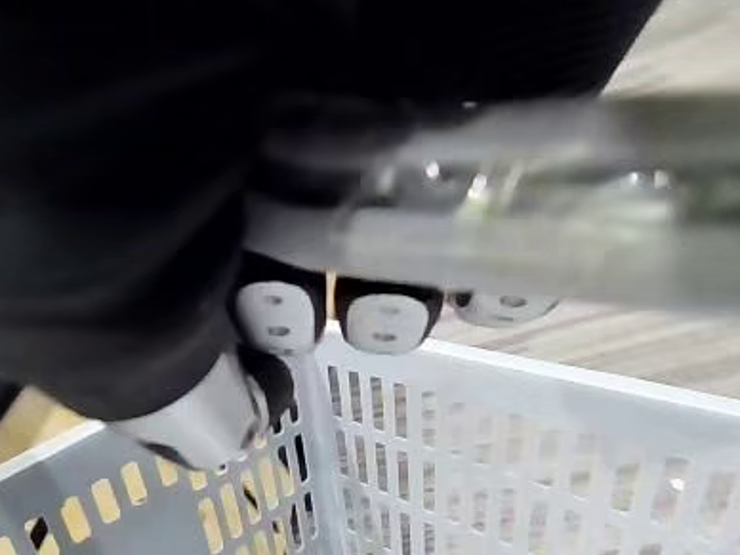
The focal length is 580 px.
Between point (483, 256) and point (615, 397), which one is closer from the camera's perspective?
point (483, 256)

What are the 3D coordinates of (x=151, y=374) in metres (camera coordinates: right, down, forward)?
(-0.028, 0.013, 0.072)

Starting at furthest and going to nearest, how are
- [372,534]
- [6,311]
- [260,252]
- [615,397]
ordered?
[372,534], [615,397], [260,252], [6,311]

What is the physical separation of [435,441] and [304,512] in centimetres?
9.4

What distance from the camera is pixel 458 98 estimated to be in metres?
0.068

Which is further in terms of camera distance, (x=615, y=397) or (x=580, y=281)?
(x=615, y=397)

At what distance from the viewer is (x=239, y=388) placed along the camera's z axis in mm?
94

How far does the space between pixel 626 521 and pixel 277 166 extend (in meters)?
0.219

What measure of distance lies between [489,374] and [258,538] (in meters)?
0.147

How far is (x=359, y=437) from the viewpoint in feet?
0.992

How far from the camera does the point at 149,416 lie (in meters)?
0.082

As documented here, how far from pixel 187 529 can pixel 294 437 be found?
0.079 metres

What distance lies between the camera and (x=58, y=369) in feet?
0.215

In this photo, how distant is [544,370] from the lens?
9.30 inches

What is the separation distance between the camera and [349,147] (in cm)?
6.7

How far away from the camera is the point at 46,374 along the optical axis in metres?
0.067

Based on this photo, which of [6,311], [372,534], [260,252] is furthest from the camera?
[372,534]

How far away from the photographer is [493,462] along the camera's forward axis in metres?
0.258

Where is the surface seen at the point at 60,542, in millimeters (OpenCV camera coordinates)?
(-119, 101, 198)

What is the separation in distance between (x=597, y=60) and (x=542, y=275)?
0.078 ft

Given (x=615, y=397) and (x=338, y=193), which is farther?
(x=615, y=397)

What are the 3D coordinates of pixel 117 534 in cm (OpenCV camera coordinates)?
(-10.4, 10.6, 21.6)

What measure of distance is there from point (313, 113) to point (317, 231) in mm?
13
